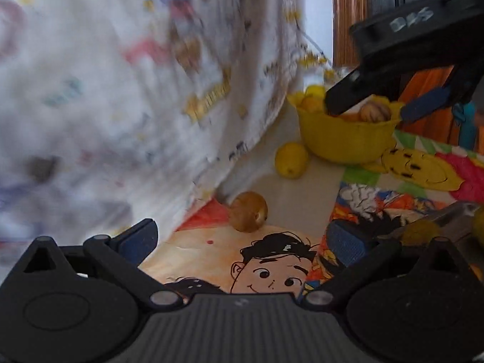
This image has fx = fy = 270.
Need depth of the yellow bowl @ (347, 141) from the camera. Measure in cm. Roughly is fine.
=> 39cm
Grasp planning: width of the yellow lemon @ (291, 159) (cm)? Roughly is fine.
=> 6cm
the cartoon-printed mat @ (272, 270) vs the patterned white cloth @ (115, 52), which is further away
=> the cartoon-printed mat
How wide is the brown round fruit @ (249, 211) where the fingers would close on it (cm)? Roughly is fine.
=> 5cm
Find the depth of the brown round fruit @ (249, 211). Measure in cm. Roughly is fine.
=> 30cm
What's the z-distance of the yellow lemon @ (291, 159) from the camera (cm)? Roughly is fine.
=> 39cm
